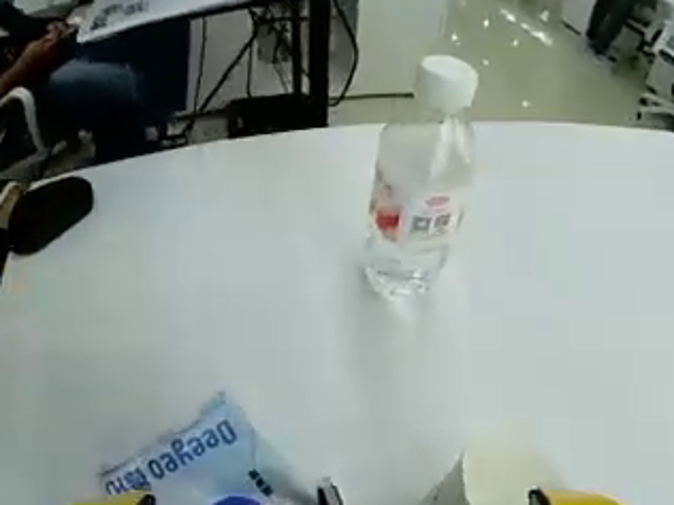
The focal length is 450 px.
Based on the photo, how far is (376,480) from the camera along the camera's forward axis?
23.5cm

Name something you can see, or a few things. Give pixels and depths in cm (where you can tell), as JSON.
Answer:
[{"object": "pale blue printed packet", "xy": [171, 461], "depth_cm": 22.2}, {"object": "round white table", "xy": [653, 337], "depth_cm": 31.1}, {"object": "clear water bottle", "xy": [416, 205]}]

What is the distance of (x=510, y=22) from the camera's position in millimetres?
3138

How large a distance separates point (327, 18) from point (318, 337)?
53.6 centimetres

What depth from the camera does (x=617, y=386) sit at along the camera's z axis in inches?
11.03

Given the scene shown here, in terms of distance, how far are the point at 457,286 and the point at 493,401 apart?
0.313ft

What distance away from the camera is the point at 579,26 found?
9.928 feet

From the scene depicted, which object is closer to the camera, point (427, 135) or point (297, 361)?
point (427, 135)

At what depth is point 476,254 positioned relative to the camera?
35.9cm

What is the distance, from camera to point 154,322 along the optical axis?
300mm

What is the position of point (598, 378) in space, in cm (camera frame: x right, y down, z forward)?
(19.4, 8.8, 28.5)

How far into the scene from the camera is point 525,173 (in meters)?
0.442

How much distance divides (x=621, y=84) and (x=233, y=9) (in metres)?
3.204

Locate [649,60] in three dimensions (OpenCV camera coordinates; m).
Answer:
(2.359, -1.558, 2.632)

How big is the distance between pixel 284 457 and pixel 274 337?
0.273 ft

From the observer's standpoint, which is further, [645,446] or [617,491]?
[645,446]

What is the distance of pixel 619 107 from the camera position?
2.333m
